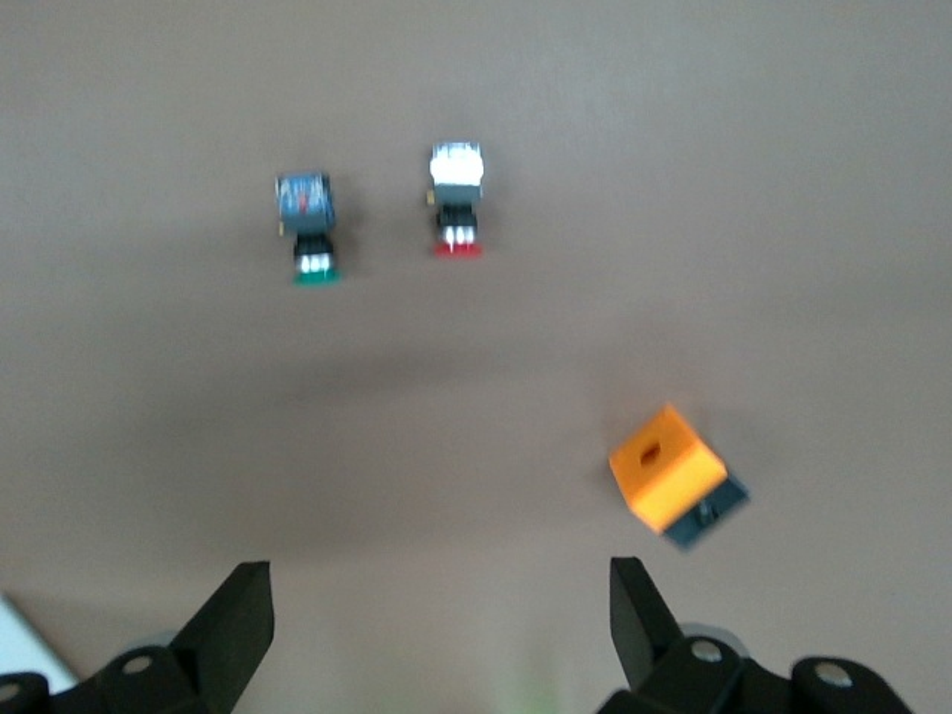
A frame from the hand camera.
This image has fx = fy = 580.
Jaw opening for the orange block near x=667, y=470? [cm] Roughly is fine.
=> That'd be about 10 centimeters.
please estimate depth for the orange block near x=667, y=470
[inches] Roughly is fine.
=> It's roughly 17 inches from the lens.
